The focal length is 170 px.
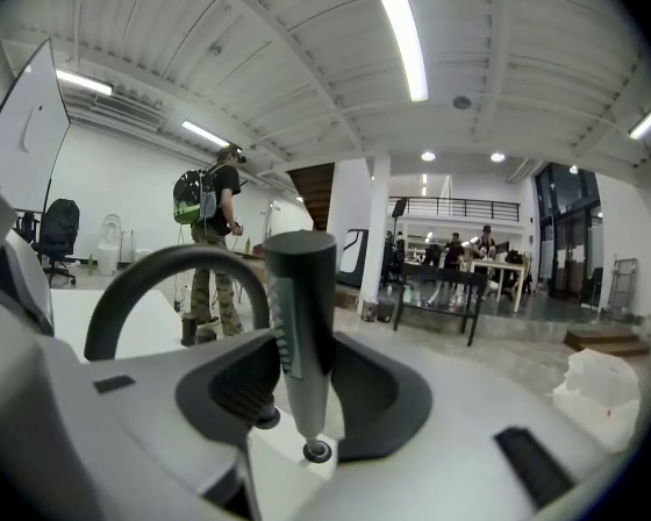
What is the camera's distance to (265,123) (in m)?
2.371

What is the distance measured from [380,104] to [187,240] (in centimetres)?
435.4

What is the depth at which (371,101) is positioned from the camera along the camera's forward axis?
176.4cm

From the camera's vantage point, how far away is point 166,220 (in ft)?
9.099

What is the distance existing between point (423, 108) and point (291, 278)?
113.30 inches

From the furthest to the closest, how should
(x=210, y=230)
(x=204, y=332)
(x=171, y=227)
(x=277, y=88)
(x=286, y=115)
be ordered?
(x=171, y=227) → (x=286, y=115) → (x=277, y=88) → (x=210, y=230) → (x=204, y=332)

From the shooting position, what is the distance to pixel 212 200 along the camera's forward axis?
112.4cm

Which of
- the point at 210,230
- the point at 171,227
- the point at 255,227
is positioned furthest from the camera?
the point at 255,227

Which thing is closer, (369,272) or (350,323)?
(350,323)

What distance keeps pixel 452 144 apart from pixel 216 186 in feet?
10.310

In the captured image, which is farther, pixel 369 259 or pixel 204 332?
pixel 369 259

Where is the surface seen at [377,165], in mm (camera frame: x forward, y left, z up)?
(2575, -867, 1517)

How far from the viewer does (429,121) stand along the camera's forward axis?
1892mm

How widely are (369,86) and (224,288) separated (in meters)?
2.716

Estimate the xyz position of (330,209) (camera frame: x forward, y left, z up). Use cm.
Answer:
(312.0, -10.3, 92.2)

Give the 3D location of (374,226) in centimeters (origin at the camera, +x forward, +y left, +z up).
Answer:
(255.4, -74.1, 50.2)

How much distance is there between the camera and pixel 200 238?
1.226m

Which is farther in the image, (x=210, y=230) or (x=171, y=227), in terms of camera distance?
(x=171, y=227)

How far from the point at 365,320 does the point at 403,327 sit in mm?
532

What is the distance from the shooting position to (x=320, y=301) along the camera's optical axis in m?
0.079

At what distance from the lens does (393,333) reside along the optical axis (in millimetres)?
2074

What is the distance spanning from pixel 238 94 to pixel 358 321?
11.885 feet

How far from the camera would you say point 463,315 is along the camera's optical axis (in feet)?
5.909
